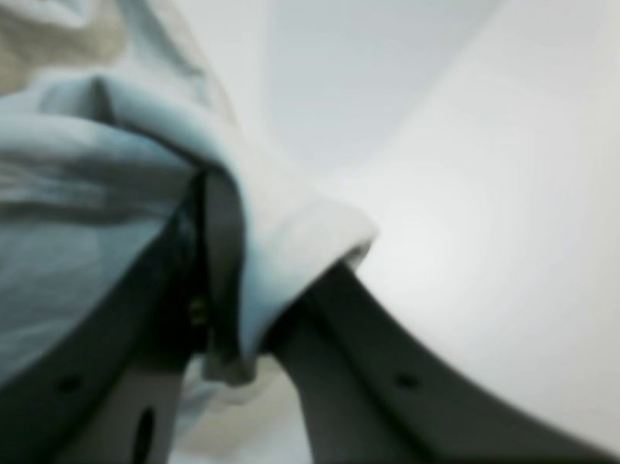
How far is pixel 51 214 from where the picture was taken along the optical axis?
0.14 meters

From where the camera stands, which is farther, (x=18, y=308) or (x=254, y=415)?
(x=254, y=415)

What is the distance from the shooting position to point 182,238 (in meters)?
0.09

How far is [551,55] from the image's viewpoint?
0.24m

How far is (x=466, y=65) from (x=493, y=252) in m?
0.09

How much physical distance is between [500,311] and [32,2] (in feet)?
0.80

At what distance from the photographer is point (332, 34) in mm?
205

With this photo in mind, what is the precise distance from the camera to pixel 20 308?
13.3cm

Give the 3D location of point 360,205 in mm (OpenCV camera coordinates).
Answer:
(22, -12, 206)

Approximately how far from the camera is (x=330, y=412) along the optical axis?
0.08 metres

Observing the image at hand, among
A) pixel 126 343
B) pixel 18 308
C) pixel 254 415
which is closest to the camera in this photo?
pixel 126 343

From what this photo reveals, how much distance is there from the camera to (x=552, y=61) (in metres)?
0.24

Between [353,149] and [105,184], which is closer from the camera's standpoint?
[105,184]

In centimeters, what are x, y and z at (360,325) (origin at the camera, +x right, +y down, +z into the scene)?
(0.8, 1.6, 7.3)

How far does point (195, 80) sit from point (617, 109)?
0.23 m

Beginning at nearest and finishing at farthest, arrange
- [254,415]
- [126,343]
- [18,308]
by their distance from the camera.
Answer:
[126,343] → [18,308] → [254,415]

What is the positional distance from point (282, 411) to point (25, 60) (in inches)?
6.94

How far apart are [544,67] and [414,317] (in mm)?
147

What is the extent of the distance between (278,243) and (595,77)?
239mm

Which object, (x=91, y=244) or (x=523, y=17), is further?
(x=523, y=17)

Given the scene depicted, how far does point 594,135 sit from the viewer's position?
0.819 feet

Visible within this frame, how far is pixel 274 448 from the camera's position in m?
0.19

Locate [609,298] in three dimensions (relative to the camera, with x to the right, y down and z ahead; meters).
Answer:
(0.154, 0.035, 0.248)
